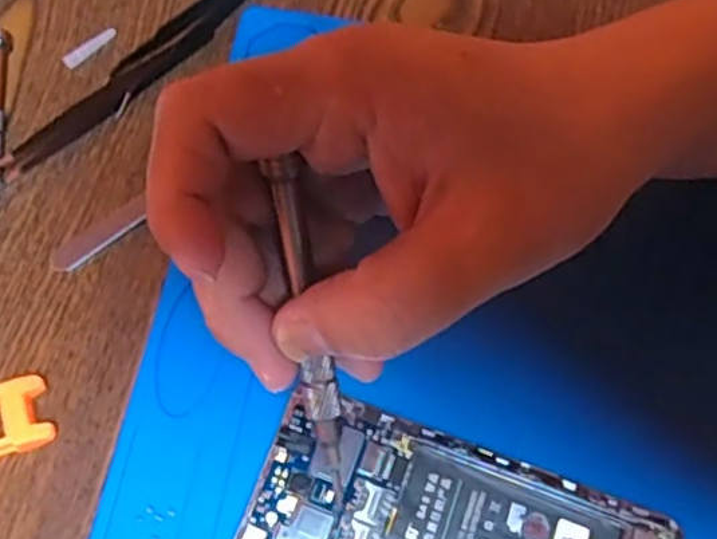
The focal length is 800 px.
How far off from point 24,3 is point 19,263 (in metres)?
0.13

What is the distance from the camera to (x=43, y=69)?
351 mm

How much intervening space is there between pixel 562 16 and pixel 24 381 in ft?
0.91

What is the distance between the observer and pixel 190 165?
0.17 m

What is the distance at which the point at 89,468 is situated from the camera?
0.935 feet

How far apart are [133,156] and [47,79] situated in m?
0.06

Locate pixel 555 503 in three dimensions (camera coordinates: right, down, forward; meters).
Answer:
(0.068, 0.081, 0.281)

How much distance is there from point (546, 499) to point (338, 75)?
17.4 centimetres

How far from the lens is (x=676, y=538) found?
0.28 m

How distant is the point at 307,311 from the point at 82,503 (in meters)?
0.14

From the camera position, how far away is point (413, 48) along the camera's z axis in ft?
0.61

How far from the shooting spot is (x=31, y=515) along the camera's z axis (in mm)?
278

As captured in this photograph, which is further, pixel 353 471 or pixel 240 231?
pixel 353 471

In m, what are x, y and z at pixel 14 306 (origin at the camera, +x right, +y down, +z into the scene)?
(-0.136, 0.015, 0.307)

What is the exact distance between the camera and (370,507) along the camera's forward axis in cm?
27.5

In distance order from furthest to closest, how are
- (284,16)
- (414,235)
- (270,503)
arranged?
(284,16), (270,503), (414,235)

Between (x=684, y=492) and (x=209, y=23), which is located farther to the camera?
(x=209, y=23)

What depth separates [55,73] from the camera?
0.35 meters

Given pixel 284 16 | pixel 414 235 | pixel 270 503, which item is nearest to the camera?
pixel 414 235

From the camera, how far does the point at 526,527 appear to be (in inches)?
10.95

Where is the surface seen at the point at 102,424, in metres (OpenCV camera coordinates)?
(-0.095, 0.058, 0.291)

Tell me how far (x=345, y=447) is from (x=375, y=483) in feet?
0.05

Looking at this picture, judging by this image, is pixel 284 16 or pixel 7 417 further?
pixel 284 16
